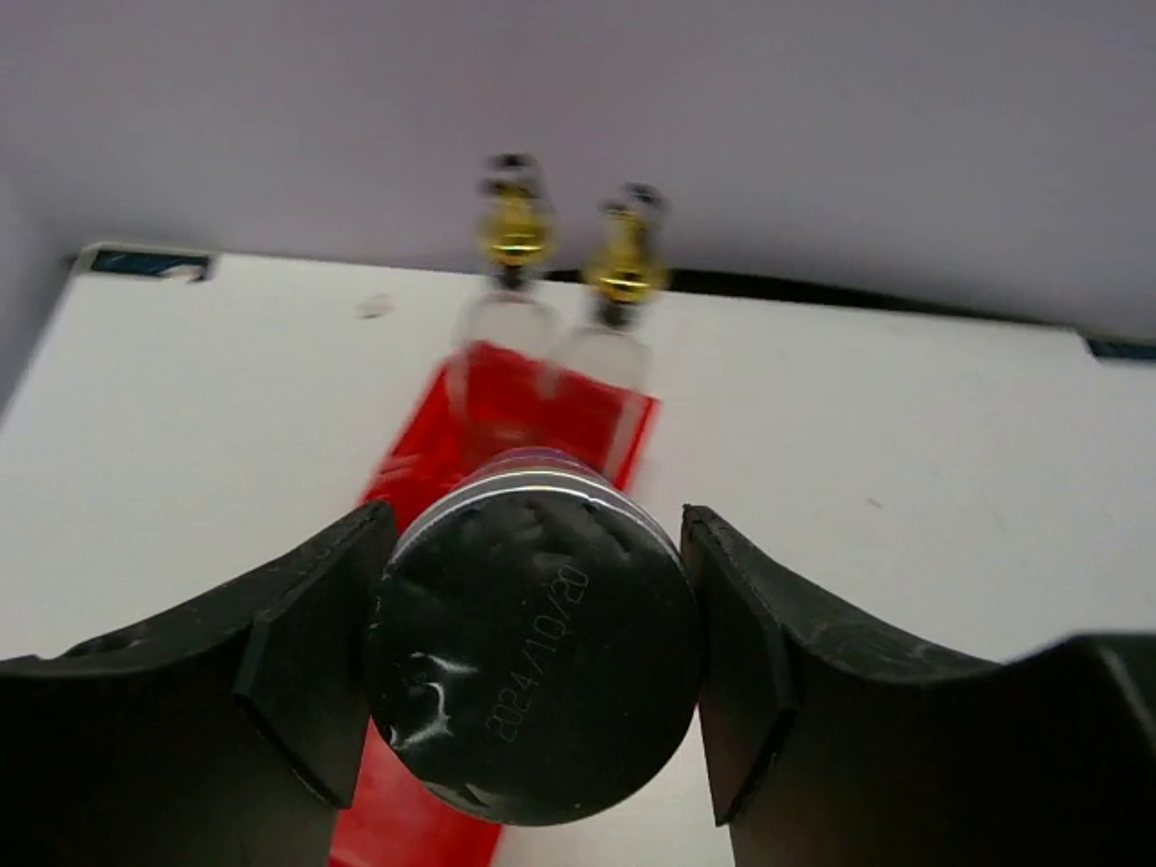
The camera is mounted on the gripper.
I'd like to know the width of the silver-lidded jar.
I'd estimate 2.2 inches.
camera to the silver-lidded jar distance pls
Roughly 4.4 inches from the viewpoint.
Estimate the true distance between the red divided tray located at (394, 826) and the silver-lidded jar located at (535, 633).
roughly 13.9 inches
